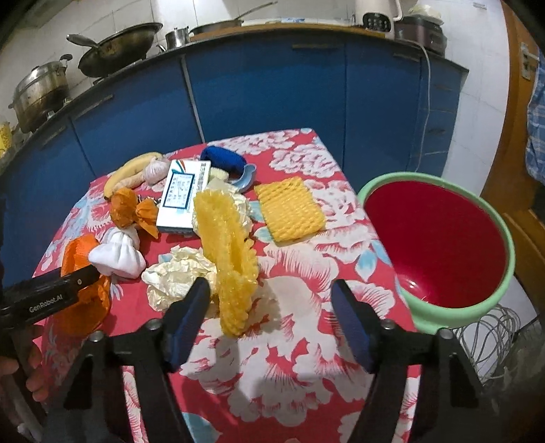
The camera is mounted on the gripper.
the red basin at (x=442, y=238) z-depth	30.8 cm.
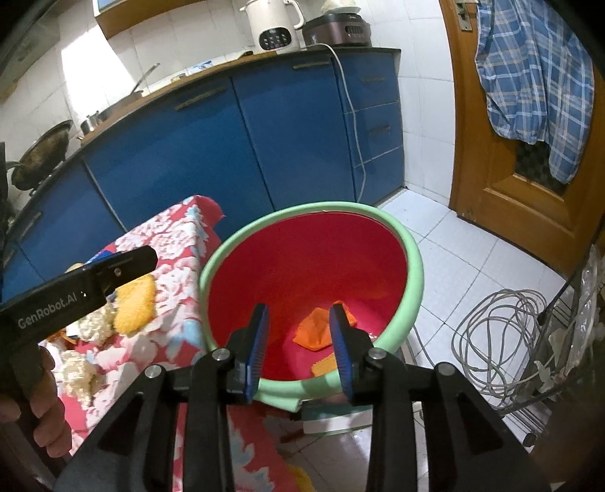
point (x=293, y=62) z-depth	55.7 cm.
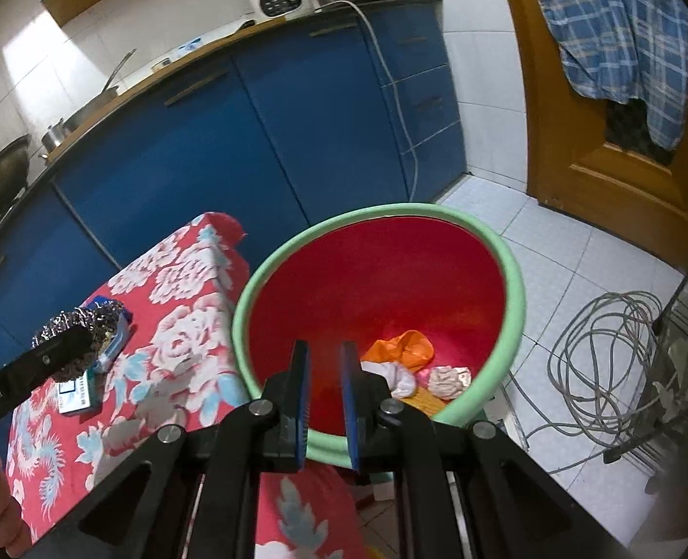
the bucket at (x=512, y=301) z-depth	17.8 cm.
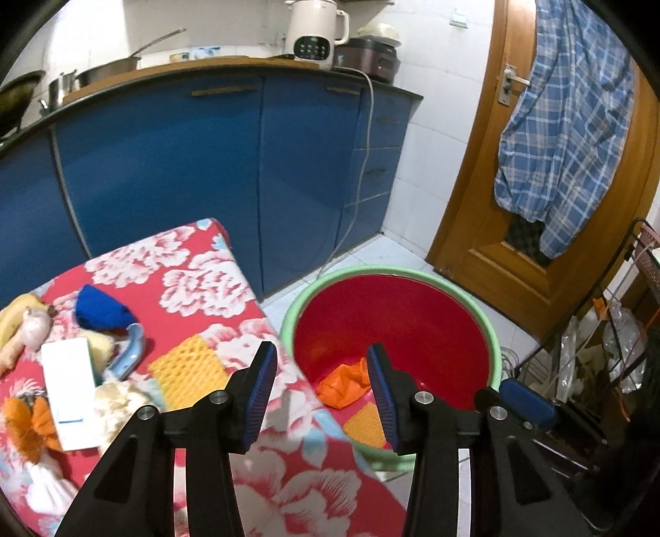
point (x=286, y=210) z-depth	76.3 cm.
